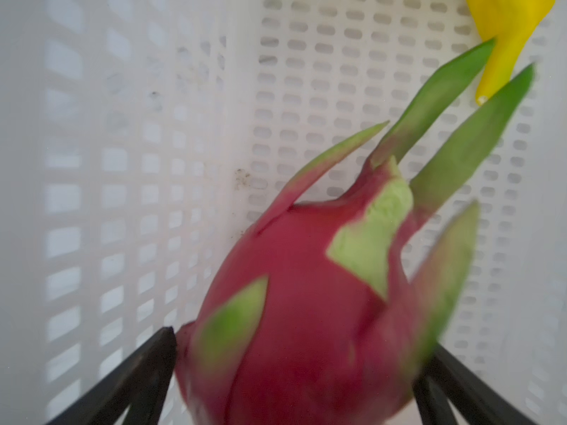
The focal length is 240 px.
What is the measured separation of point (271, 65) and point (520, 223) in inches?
6.99

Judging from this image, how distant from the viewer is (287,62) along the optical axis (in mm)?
134

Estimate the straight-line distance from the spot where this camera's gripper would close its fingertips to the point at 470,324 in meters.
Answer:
0.14

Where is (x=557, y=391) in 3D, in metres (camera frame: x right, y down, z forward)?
(0.167, 0.102, 0.142)

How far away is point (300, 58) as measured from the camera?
134 millimetres

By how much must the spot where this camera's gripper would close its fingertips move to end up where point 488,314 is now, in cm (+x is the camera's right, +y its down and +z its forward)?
(13.2, 1.4, 5.7)

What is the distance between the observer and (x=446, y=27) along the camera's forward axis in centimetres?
13.0

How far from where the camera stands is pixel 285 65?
134mm

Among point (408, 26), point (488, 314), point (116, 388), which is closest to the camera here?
point (116, 388)

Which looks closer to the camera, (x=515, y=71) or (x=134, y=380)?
(x=134, y=380)

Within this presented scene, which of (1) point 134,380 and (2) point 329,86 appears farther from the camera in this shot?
(2) point 329,86

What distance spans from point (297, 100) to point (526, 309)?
194mm

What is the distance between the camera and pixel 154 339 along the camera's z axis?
0.282ft

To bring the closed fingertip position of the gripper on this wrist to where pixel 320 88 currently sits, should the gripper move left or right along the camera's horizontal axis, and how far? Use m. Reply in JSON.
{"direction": "right", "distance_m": 0.020}

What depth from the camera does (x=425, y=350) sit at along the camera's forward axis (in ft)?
0.23

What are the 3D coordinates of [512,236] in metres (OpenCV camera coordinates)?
(0.145, 0.014, 0.146)

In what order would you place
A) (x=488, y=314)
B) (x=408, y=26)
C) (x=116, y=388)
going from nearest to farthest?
(x=116, y=388)
(x=408, y=26)
(x=488, y=314)

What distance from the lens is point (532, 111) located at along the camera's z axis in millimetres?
136

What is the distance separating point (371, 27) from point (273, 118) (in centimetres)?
7.3

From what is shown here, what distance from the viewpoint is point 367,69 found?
0.13 m

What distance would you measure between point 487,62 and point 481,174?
5.8 cm

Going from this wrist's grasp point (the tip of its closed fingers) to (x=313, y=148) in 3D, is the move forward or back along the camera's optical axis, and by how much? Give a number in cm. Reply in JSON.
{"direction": "forward", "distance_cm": 4.5}

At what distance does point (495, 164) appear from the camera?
14.0cm

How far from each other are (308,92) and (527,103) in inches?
5.14

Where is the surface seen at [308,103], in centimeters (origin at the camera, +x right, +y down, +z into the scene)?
(1.5, -5.9, 13.7)

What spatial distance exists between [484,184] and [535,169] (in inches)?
1.27

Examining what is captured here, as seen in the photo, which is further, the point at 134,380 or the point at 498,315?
the point at 498,315
